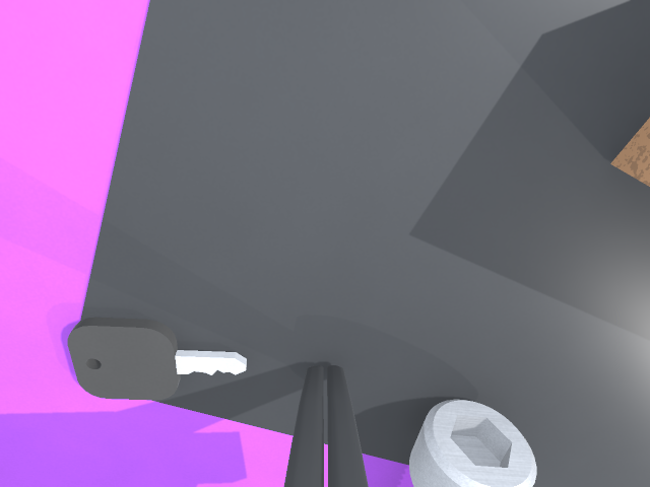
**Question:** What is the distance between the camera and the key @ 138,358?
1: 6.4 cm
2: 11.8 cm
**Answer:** 2: 11.8 cm

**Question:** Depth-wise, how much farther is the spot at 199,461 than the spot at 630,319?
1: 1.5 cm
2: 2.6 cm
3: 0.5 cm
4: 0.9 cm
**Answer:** 2: 2.6 cm

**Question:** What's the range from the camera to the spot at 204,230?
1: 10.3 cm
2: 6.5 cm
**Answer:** 1: 10.3 cm

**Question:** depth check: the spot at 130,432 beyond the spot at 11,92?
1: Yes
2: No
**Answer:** 1: Yes

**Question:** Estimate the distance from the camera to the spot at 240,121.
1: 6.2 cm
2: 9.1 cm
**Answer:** 2: 9.1 cm

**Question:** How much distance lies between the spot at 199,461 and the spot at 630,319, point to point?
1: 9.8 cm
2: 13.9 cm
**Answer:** 2: 13.9 cm

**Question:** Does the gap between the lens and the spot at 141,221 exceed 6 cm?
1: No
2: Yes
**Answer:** 2: Yes

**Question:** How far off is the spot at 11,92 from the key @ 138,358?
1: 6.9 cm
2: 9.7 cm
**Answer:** 1: 6.9 cm

